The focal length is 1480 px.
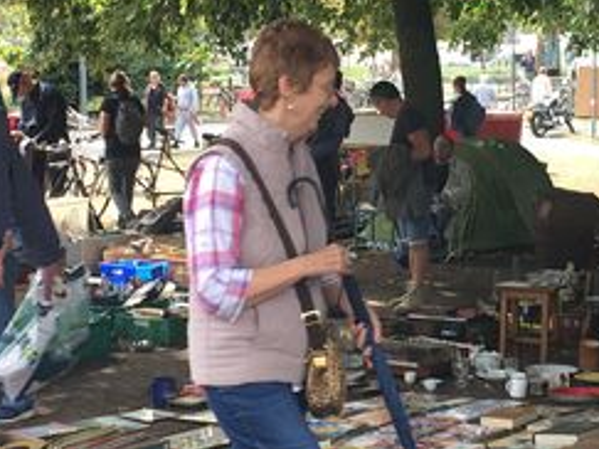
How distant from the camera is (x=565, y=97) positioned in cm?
4279

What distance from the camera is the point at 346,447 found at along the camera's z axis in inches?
276

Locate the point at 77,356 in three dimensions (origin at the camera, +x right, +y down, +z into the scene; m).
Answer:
(-1.39, 0.83, 9.25)

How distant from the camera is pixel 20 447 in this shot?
5814 millimetres

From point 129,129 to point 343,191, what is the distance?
2599 millimetres

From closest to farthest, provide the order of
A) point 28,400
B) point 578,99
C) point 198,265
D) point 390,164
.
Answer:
point 198,265, point 28,400, point 390,164, point 578,99

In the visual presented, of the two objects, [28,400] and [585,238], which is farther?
[585,238]

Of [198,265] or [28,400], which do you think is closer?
[198,265]

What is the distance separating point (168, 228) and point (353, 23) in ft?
24.9

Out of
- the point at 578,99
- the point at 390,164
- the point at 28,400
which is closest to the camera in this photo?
the point at 28,400

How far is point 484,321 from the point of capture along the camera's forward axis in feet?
32.8

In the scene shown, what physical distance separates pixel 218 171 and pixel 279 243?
257 mm

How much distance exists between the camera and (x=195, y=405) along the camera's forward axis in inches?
318

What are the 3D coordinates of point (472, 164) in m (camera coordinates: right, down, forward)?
(1.72, -0.60, 14.76)

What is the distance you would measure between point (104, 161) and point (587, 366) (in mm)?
9710

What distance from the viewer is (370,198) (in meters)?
15.7

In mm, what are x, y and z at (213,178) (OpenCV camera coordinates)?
(-228, -120, 3923)

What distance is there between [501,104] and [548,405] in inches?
1683

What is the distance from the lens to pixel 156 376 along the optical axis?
8.96 m

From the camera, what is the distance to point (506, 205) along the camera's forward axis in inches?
583

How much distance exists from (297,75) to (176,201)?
41.5 ft

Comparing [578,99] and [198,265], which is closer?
[198,265]

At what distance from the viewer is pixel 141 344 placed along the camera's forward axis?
988 cm
